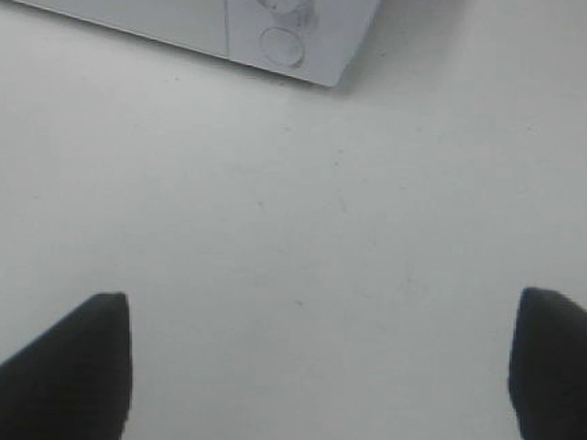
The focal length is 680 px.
Depth to pixel (258, 365), please. I need it in centimeters. approximately 41.6 centimetres
Between pixel (85, 191) and pixel (356, 356), which is further from where the shot was taken? pixel (85, 191)
the depth at pixel (369, 386), in centimeters? approximately 40.9 centimetres
